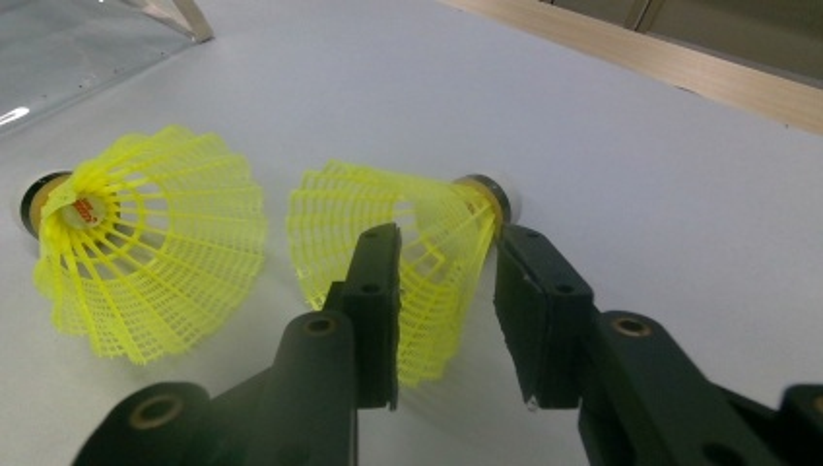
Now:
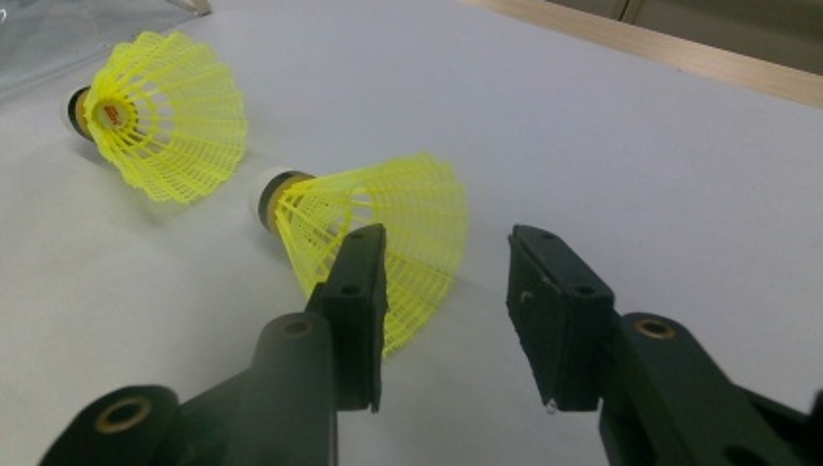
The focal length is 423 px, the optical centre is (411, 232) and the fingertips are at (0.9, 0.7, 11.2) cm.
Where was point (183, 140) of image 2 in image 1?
[180, 243]
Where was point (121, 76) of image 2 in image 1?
[103, 167]
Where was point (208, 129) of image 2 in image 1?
[214, 228]
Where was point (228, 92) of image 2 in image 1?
[240, 185]
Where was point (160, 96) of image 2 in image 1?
[149, 186]
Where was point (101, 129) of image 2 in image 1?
[66, 230]
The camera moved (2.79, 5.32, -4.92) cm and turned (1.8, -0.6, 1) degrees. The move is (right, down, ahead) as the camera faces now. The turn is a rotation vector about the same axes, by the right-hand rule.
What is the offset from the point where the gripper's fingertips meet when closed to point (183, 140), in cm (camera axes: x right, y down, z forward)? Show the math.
In image 1: (180, 243)
Lens distortion: small
Corrected for the turn = (180, 243) rotated by (-1.8, 0.6, -1) degrees = (186, 260)
Disparity in y = 260 - 140 = 120 px
Pixels from centre = 260 - 232 = 28 px
Depth = (focal length * move down - pixels from centre * move ahead) / disparity = (423 * 5.32 - 28 * (-4.92)) / 120 = (2250.36 - (-137.76)) / 120 = 2388.12 / 120 = 19.9 cm
Right of the camera = (x - centre x) * depth / focal length = (183 - 411) * 19.9 / 423 = -10.7 cm
Down from the camera = (y - centre y) * depth / focal length = (140 - 232) * 19.9 / 423 = -4.3 cm
Offset = (right, down, depth) - fingertips = (-10.7, -4.3, 19.9) - (0.9, 0.7, 11.2) = (-11.6, -5.0, 8.7) cm
Between the fingers? no
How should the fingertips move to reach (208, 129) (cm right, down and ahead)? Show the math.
In image 1: (214, 228)
Lens distortion: small
Corrected for the turn = (214, 228) rotated by (-1.8, 0.6, -1) degrees = (219, 245)
Disparity in y = 245 - 129 = 116 px
Pixels from centre = 245 - 232 = 13 px
Depth = (focal length * move down - pixels from centre * move ahead) / disparity = (423 * 5.32 - 13 * (-4.92)) / 116 = (2250.36 - (-63.96)) / 116 = 2314.32 / 116 = 20.0 cm
Right of the camera = (x - centre x) * depth / focal length = (208 - 411) * 20.0 / 423 = -9.6 cm
Down from the camera = (y - centre y) * depth / focal length = (129 - 232) * 20.0 / 423 = -4.9 cm
Offset = (right, down, depth) - fingertips = (-9.6, -4.9, 20.0) - (0.9, 0.7, 11.2) = (-10.5, -5.6, 8.8) cm
Between the fingers? no
